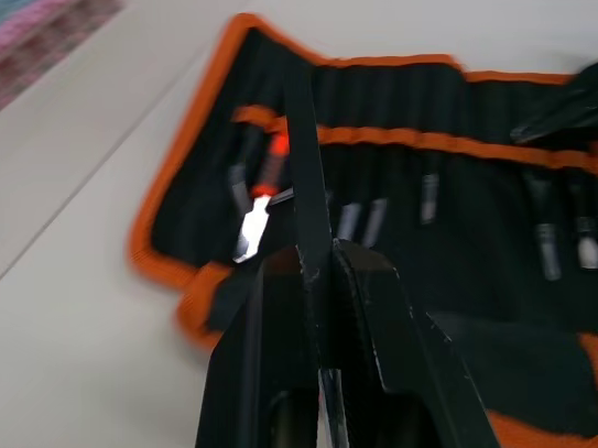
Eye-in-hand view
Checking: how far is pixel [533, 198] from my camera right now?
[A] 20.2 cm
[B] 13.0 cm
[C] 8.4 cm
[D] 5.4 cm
A
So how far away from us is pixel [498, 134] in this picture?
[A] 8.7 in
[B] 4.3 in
A
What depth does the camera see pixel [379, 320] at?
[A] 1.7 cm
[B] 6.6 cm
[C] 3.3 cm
B
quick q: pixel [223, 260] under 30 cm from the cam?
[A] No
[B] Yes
B
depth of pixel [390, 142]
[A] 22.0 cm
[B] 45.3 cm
A
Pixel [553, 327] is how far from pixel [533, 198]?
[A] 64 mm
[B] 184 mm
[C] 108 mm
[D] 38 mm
A
